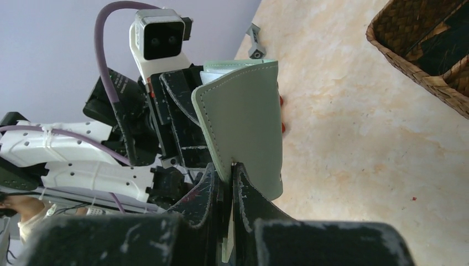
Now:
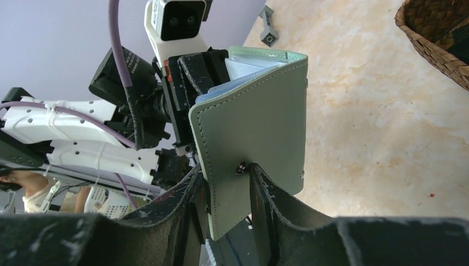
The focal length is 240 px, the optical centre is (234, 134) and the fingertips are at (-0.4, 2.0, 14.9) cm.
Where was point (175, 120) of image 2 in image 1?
[160, 134]
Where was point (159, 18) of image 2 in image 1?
[141, 39]
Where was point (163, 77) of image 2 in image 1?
[148, 94]
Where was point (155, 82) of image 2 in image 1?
[143, 101]
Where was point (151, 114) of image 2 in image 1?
[143, 131]
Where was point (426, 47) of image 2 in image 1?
[395, 60]
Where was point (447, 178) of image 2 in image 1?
[426, 181]
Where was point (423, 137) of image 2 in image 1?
[402, 143]
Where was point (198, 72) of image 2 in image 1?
[178, 87]
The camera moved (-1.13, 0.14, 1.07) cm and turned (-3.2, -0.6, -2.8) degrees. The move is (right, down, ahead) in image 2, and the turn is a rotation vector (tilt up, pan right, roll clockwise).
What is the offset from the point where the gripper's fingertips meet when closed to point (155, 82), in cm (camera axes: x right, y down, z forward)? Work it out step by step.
In image 1: (143, 101)
Lens distortion: small
Without the rotation = (143, 101) rotated by (3.2, 0.6, 2.8) degrees = (147, 83)
Shift in x = 147 − 155 = -8 px, too small to triangulate
Estimated depth ≈ 28.6 cm
Right of the camera = (x − centre x) × depth ÷ focal length = (155 − 234) × 28.6 ÷ 240 = -9.4 cm
Down from the camera = (y − centre y) × depth ÷ focal length = (82 − 134) × 28.6 ÷ 240 = -6.2 cm
Offset = (right, down, depth) − fingertips = (-9.4, -6.2, 28.6) − (-0.4, 2.0, 14.9) = (-9.0, -8.2, 13.7) cm
Would the fingertips close on that exact spot? no
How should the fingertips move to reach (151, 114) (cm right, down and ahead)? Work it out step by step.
In image 1: (143, 131)
Lens distortion: small
Without the rotation = (143, 131) rotated by (3.2, 0.6, 2.8) degrees = (146, 113)
Shift in x = 146 − 151 = -5 px, too small to triangulate
Estimated depth ≈ 30.9 cm
Right of the camera = (x − centre x) × depth ÷ focal length = (151 − 234) × 30.9 ÷ 240 = -10.7 cm
Down from the camera = (y − centre y) × depth ÷ focal length = (114 − 134) × 30.9 ÷ 240 = -2.6 cm
Offset = (right, down, depth) − fingertips = (-10.7, -2.6, 30.9) − (-0.4, 2.0, 14.9) = (-10.3, -4.6, 16.0) cm
Would the fingertips close on that exact spot? no
